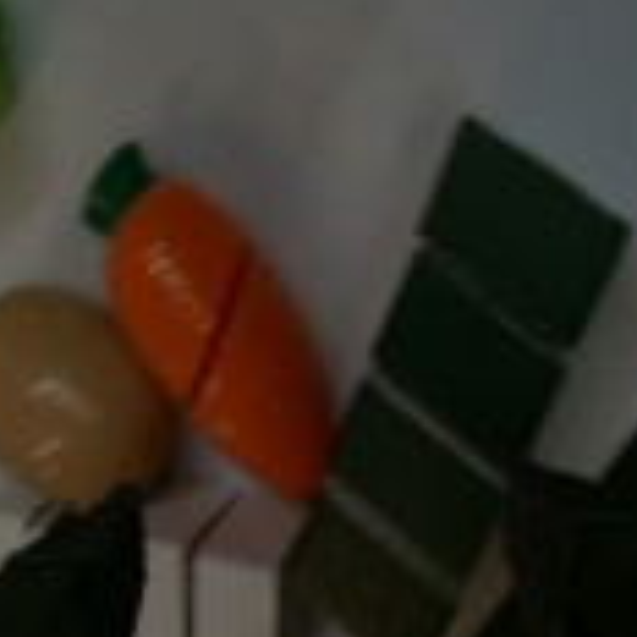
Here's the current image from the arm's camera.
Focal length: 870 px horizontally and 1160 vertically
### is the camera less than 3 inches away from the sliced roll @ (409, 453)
No.

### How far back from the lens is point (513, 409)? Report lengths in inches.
7.1 inches.

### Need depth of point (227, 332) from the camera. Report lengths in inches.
8.3 inches.

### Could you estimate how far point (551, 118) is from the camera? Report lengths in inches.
8.3 inches.

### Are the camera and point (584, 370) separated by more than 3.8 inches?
Yes.

